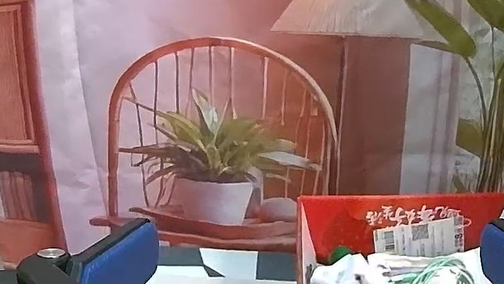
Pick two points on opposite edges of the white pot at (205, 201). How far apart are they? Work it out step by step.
Actual size ≈ 13.2 cm
Edge pixels: (177, 200), (249, 203)
Size in the image = √((249 - 177)² + (203 - 200)²) = 72 px
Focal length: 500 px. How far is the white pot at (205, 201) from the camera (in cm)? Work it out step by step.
Distance from the camera = focal length · actual size / size in the image = 500 · 13.2 / 72 = 91.7 cm
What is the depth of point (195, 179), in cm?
85.8
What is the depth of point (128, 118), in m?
0.828
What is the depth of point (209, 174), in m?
0.856
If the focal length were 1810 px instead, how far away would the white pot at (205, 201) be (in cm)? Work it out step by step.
Distance from the camera = focal length · actual size / size in the image = 1810 · 13.2 / 72 = 331.8 cm
